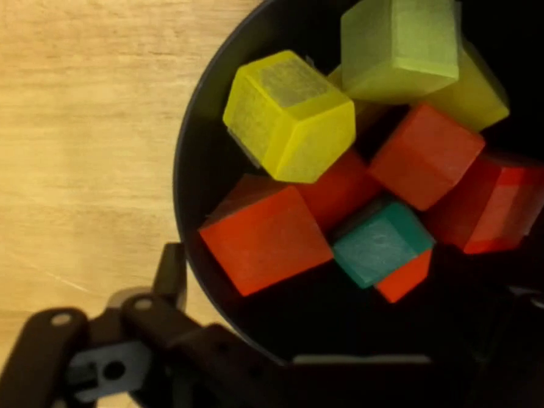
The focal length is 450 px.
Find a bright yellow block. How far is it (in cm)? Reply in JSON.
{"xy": [290, 115], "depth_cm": 15.6}
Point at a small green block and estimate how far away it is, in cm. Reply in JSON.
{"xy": [382, 243], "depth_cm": 18.7}
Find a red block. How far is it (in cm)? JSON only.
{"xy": [268, 240], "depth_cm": 18.8}
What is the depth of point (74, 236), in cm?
26.5
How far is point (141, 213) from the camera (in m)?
0.252
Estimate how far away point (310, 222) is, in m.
0.186
